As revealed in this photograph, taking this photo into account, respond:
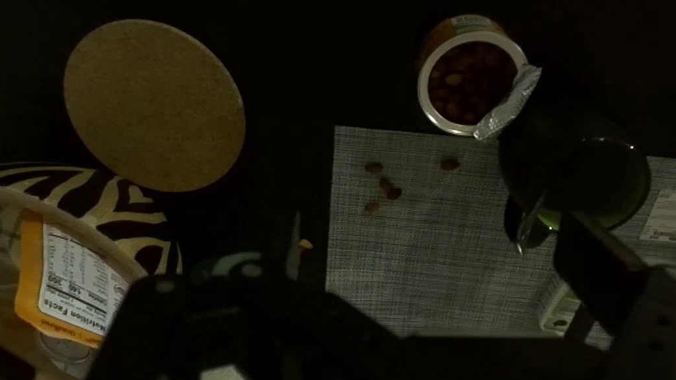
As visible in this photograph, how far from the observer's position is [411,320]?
23.59 inches

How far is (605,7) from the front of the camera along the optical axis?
39.5 centimetres

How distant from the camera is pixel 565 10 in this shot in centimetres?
39.9

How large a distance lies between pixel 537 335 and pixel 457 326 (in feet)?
0.31

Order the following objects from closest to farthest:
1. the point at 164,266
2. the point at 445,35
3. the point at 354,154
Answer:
the point at 445,35 < the point at 164,266 < the point at 354,154

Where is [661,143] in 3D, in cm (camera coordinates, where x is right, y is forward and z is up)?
(30.2, 45.0, 4.4)

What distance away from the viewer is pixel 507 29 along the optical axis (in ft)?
1.34

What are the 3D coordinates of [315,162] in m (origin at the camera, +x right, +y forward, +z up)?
(-0.023, 0.497, 0.029)

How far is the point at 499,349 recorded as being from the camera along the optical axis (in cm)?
9.3

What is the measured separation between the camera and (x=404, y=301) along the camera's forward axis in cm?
58.3

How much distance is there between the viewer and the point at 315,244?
55.3cm

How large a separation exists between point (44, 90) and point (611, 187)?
53.2cm

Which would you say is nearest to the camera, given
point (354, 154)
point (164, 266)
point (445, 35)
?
point (445, 35)

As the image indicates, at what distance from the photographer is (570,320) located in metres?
0.53

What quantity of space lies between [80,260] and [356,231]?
0.28 meters

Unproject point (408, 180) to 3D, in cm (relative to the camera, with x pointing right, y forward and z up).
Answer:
(7.3, 49.6, 1.0)

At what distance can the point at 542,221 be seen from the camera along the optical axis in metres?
0.39

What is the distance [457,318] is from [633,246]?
208 mm

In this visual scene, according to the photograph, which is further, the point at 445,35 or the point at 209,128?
the point at 209,128

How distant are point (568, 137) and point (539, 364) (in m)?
0.31

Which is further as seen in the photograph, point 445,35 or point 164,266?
point 164,266

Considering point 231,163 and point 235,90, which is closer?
point 235,90
